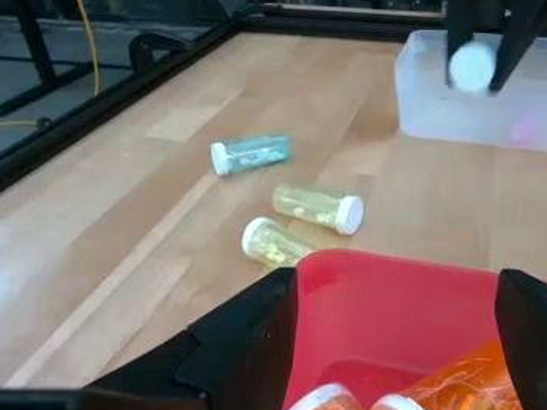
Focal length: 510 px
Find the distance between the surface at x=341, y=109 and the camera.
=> 52.9 centimetres
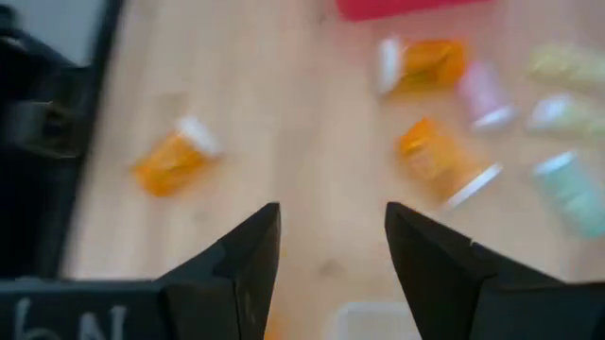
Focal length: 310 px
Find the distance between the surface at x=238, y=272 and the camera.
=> 6.7 centimetres
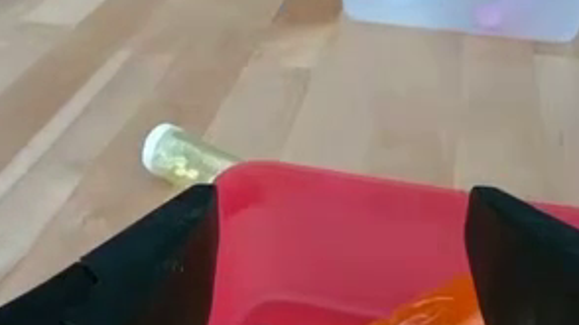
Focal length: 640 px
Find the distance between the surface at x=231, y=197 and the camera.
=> 23.5 centimetres
